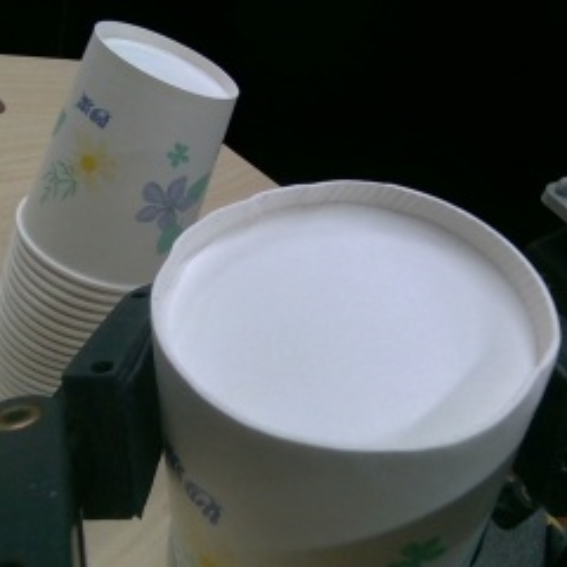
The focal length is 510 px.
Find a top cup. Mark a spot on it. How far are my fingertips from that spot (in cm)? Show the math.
Where the fingertips would meet: at (318, 317), depth ≈ 11.4 cm
Top cup: at (119, 187), depth ≈ 17.7 cm
Ahead = object depth − fingertip depth = 17.7 − 11.4 = 6.3 cm
Right of the fingertips ≈ -6.3 cm
Down from the fingertips ≈ -4.1 cm
Distance = √(ahead² + right² + down²) = √(6.3² + (-6.3)² + (-4.1)²) = 9.8 cm
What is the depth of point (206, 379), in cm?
7.0
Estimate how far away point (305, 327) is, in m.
0.08
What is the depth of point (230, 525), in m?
0.07
